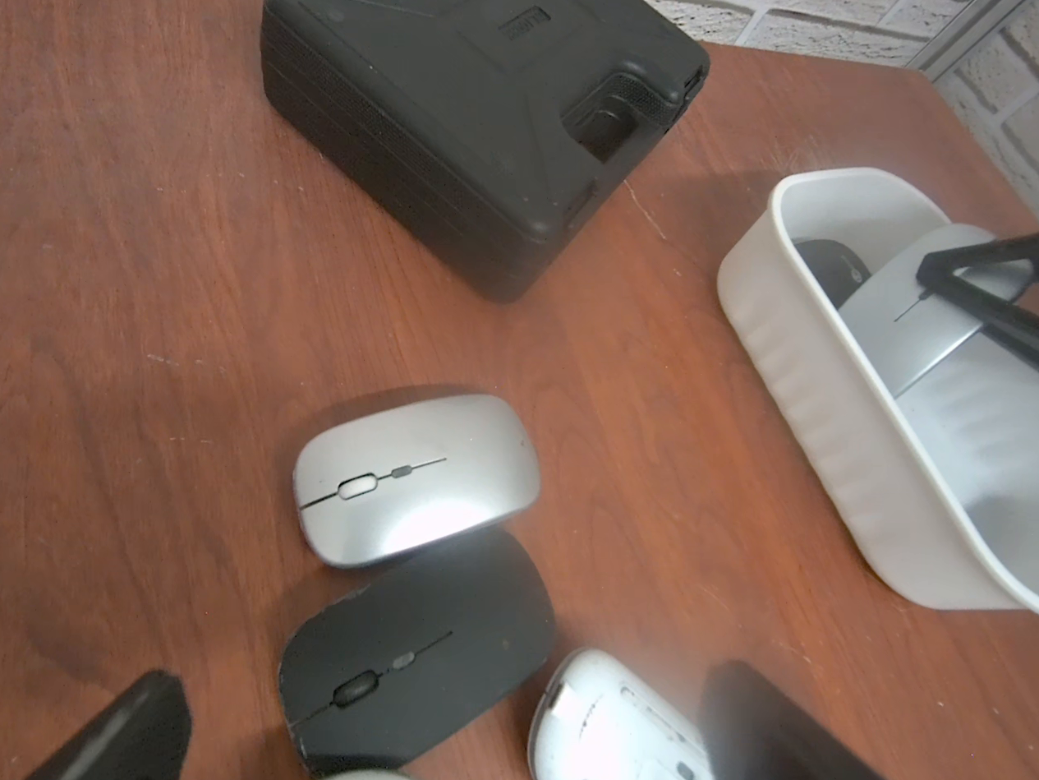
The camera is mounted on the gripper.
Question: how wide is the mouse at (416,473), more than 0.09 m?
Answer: no

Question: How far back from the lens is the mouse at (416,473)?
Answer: 0.229 m

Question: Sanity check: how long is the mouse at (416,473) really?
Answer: 0.107 m

